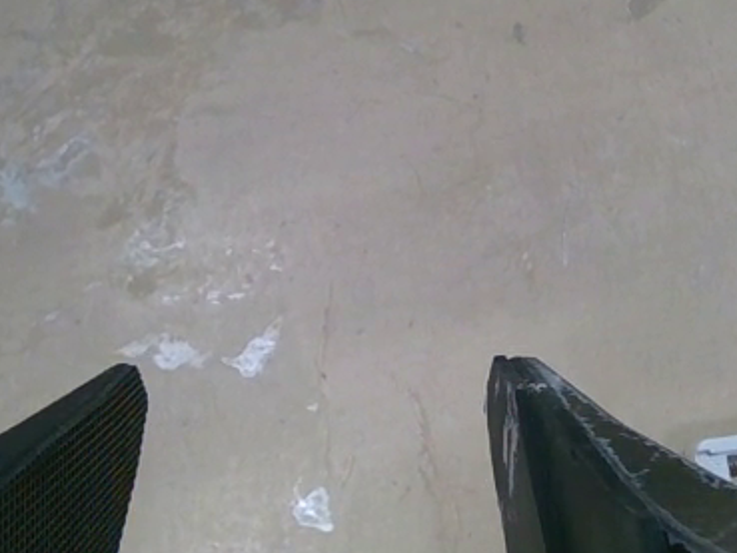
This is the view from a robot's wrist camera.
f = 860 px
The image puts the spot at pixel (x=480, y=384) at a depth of 35.9 cm.
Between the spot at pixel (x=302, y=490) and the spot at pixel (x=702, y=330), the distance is 17.7 cm.
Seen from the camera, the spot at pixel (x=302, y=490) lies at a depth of 35.7 cm.
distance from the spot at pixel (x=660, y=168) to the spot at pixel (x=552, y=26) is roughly 8.5 cm
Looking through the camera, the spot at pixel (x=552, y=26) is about 39.8 cm away.
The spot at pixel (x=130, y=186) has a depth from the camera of 40.1 cm.
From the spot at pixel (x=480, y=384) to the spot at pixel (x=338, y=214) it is 9.8 cm.
